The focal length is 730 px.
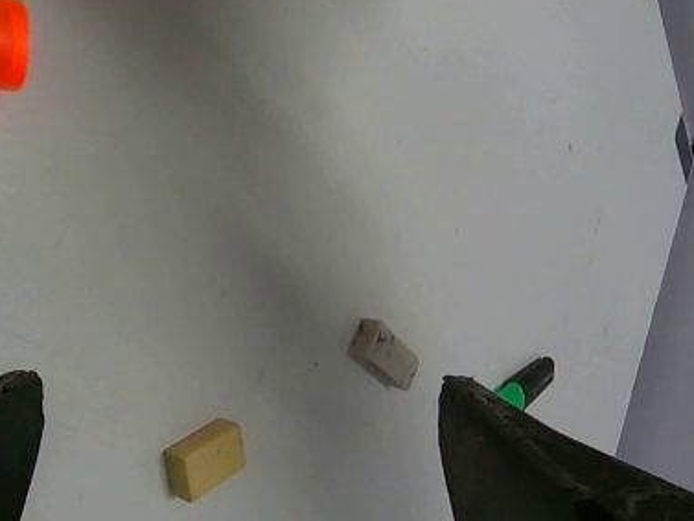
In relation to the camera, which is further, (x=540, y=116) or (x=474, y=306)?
(x=540, y=116)

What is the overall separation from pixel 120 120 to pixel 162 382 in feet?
0.333

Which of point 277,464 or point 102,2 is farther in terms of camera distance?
point 277,464

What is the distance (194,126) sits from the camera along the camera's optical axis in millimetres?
277

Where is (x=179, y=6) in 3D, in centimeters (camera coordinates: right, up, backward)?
(-6.1, 9.3, -26.4)

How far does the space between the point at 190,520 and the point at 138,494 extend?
0.114 feet

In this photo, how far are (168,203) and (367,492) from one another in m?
0.228

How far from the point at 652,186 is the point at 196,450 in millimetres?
679

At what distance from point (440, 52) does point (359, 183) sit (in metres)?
0.103

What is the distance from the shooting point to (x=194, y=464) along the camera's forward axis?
0.281 metres

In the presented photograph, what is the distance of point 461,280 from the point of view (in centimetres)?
47.7

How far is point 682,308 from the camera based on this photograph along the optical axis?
941 mm

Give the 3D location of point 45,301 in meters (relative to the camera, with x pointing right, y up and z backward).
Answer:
(-0.101, -0.013, -0.231)

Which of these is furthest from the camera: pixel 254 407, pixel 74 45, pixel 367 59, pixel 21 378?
pixel 367 59

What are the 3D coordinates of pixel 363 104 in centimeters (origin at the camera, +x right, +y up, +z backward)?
(0.7, 7.7, -36.6)

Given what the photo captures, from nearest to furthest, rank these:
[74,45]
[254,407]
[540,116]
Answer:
1. [74,45]
2. [254,407]
3. [540,116]

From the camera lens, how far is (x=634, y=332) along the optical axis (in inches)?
33.07

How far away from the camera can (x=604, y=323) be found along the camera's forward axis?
2.455 ft

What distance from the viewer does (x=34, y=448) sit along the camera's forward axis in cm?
13.8

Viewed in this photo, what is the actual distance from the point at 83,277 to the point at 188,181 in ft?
0.193

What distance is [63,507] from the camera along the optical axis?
245 mm

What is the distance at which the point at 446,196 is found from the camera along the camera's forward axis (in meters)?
0.446
